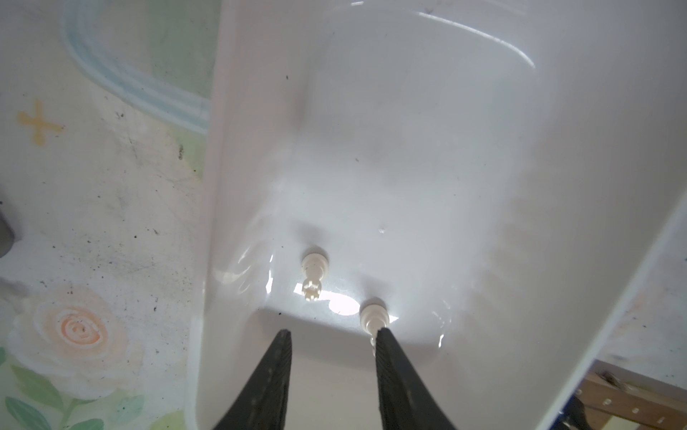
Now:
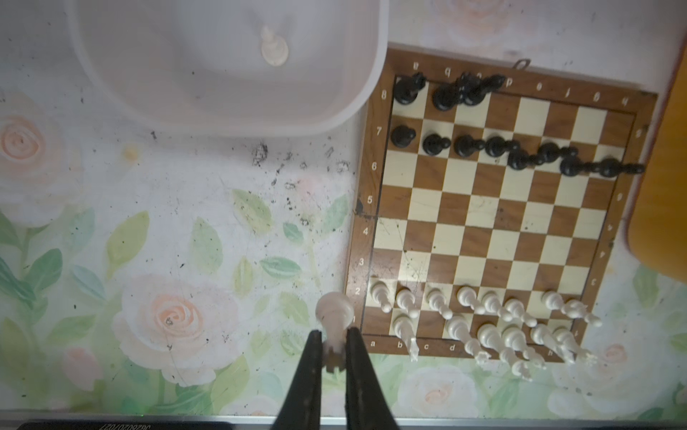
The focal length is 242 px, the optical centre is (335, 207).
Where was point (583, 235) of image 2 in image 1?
out of view
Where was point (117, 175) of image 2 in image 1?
[176, 376]
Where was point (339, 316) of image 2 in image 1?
moved
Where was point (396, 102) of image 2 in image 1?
hidden
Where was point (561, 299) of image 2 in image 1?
out of view
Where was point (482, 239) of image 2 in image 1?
out of view
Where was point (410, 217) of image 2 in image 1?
out of view
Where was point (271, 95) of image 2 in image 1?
[355, 348]
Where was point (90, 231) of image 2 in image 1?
[136, 412]
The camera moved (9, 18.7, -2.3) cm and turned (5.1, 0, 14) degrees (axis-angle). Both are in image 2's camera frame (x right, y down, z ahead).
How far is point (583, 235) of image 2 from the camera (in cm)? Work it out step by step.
Same point in image 1: out of view, so can't triangulate
Depth by eye ≈ 21.6 cm
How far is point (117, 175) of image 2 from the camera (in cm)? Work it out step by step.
Same point in image 1: (176, 376)
Lens distortion: small, but non-square pixels can throw off triangulation
Depth by eye ≈ 19.7 cm
